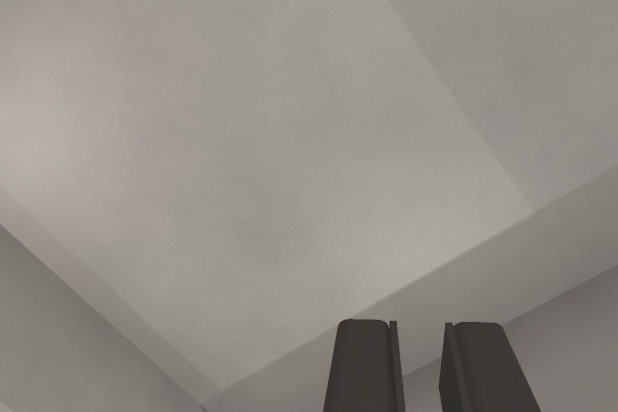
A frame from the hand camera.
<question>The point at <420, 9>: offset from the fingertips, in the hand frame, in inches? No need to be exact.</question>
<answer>Reaching the point at <420, 9> means the fingers travel 1 inch right, 0 inches up and 6 inches forward.</answer>
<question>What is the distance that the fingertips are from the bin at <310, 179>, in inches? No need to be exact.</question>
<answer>The gap between the jaw tips and the bin is about 7 inches.</answer>
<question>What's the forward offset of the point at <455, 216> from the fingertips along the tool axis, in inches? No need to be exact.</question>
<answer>Along where the gripper points, the separation between its tips and the point at <455, 216> is 6 inches.</answer>
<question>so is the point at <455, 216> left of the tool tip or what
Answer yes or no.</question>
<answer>No</answer>
